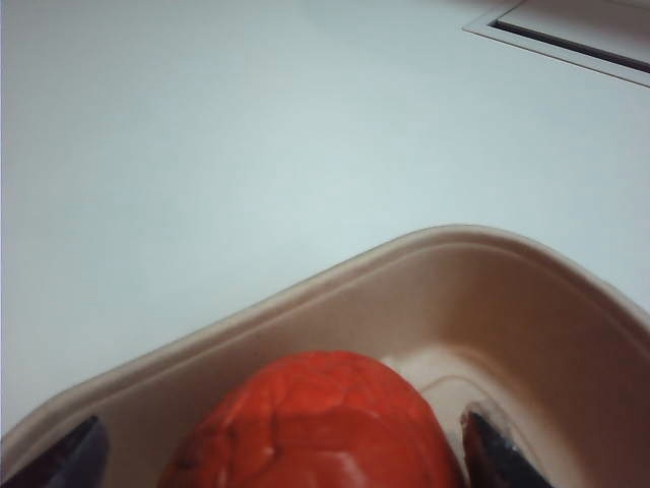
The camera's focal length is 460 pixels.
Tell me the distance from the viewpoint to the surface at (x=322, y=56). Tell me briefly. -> 13.9 inches, roughly.
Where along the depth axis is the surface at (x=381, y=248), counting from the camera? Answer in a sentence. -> It's roughly 6.1 inches from the lens.
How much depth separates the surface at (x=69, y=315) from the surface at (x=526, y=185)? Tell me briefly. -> About 1.3 inches further away.
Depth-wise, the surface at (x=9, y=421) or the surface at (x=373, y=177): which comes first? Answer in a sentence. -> The surface at (x=9, y=421) is in front.
